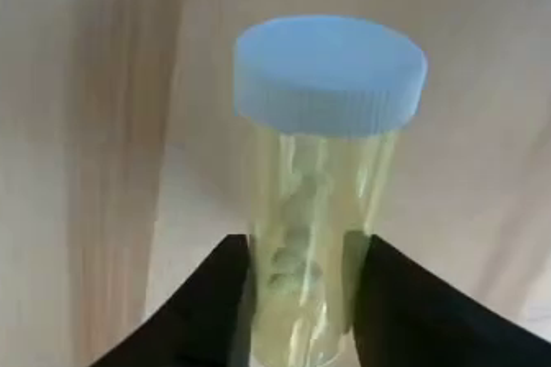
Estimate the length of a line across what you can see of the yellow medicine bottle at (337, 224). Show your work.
Physical span ≈ 6.2 cm
Endpoints: (327, 16), (343, 338)
Span in the image = sqrt((343 - 327)^2 + (338 - 16)^2) = 322 px
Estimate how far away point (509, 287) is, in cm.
13.8
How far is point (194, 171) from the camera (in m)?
0.11
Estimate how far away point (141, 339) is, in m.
0.07
